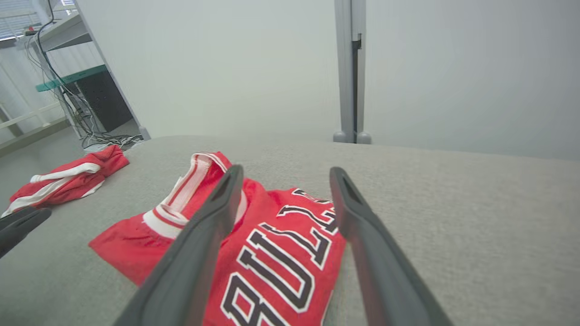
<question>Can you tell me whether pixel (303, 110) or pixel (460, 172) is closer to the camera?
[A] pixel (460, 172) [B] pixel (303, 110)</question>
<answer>A</answer>
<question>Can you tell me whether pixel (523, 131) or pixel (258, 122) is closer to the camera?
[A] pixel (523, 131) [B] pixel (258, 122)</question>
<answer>A</answer>
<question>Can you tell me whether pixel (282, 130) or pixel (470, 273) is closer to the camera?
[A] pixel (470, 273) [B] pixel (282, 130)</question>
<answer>A</answer>
